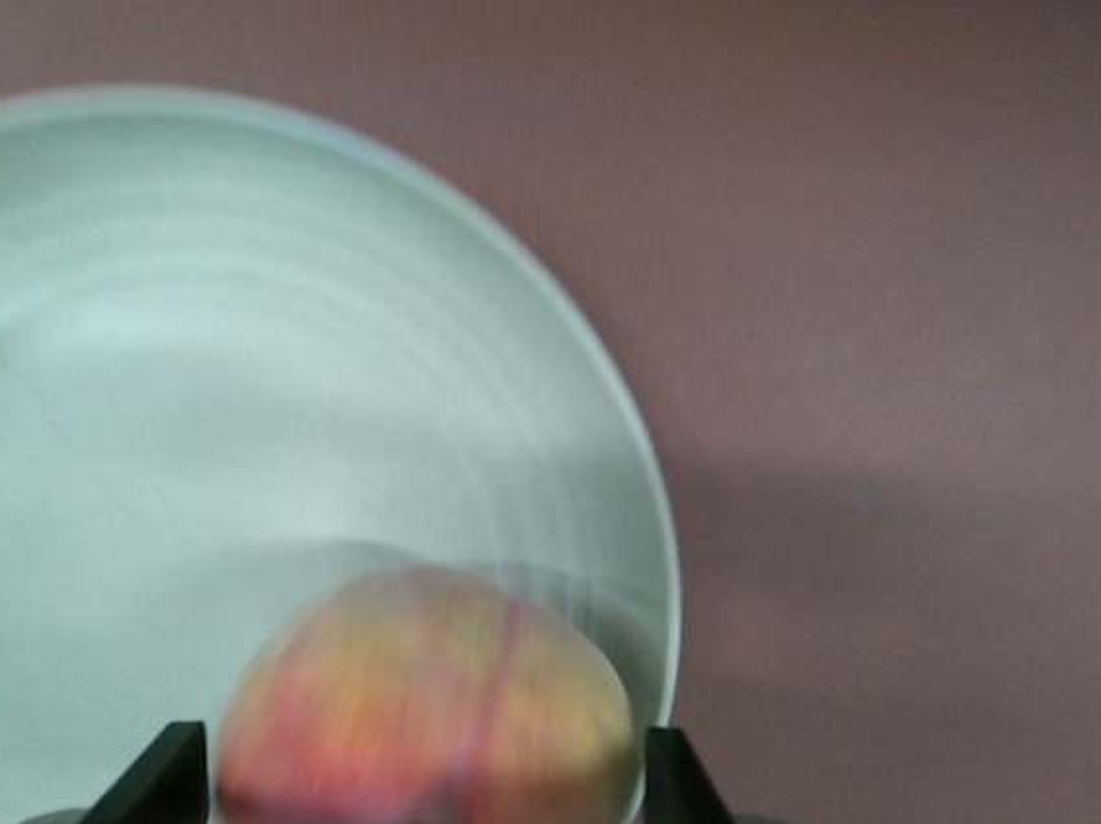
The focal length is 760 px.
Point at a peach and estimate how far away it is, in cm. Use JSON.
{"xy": [427, 760], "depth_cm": 12.6}
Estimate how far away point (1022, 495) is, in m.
0.194
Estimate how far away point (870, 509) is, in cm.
19.3
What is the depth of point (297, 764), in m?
0.127
